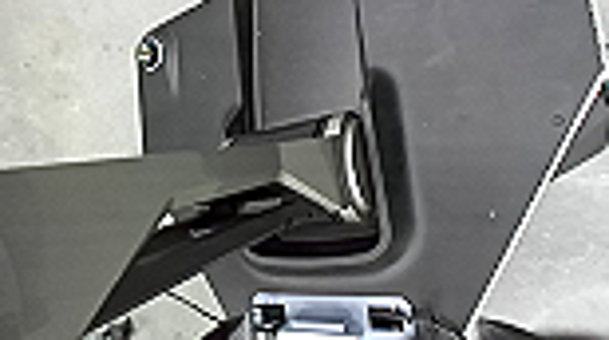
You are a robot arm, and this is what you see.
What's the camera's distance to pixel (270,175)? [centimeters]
around 29.8 cm
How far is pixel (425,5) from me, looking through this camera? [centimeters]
around 39.6 cm
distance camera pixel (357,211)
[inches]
around 14.4 in
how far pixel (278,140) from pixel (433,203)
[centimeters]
around 18.2 cm
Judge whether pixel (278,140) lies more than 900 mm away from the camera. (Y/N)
N
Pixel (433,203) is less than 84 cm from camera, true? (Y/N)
Y
